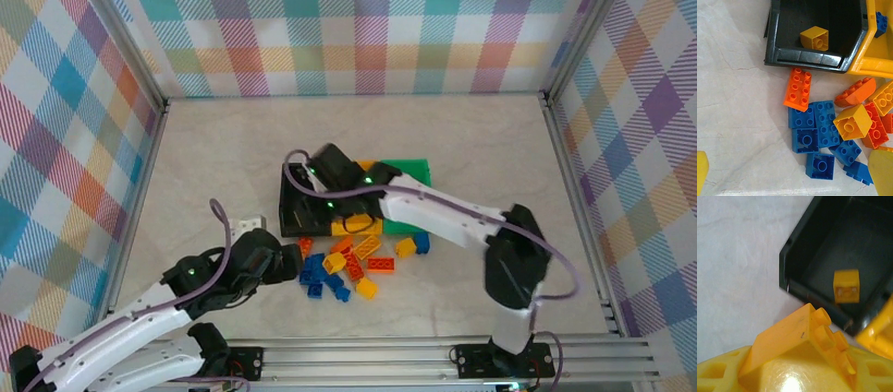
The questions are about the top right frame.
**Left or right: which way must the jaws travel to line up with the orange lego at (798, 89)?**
right

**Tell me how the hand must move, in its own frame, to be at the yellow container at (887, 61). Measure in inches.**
right by 5.9, up by 0.7, forward by 6.6

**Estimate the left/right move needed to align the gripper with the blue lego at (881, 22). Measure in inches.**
right by 6.5

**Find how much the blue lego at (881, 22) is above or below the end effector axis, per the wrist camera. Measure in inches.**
up by 2.8

